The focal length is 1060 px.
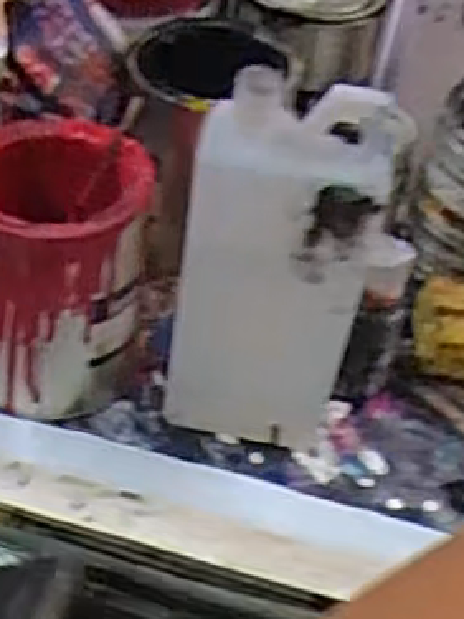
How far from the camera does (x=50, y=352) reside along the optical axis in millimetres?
606

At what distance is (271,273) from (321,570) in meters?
0.16

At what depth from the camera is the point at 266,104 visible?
0.52 m

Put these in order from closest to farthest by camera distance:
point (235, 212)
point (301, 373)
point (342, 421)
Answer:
1. point (235, 212)
2. point (301, 373)
3. point (342, 421)

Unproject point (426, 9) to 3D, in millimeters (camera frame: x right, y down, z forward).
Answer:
(129, -200, 753)

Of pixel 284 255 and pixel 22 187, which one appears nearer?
pixel 284 255

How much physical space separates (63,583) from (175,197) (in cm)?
31.0

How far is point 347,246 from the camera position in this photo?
0.55 meters

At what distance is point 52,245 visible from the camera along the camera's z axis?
1.811 feet

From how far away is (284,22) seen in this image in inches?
29.52

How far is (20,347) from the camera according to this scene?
0.60 metres

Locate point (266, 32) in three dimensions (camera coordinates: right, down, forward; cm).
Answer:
(2.2, -18.5, 74.3)

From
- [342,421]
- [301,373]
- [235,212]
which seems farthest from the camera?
[342,421]

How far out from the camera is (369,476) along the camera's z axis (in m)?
0.64

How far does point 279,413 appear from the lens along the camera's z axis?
62.7 cm

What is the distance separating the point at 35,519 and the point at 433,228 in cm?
34.7

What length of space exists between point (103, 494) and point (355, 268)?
178 mm

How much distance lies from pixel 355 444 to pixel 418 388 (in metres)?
0.06

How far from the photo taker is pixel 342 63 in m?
0.78

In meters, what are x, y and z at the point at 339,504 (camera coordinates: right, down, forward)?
(0.063, 0.114, 0.620)

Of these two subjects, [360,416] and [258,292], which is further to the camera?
[360,416]

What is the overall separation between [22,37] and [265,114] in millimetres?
206

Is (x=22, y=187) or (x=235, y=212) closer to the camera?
(x=235, y=212)
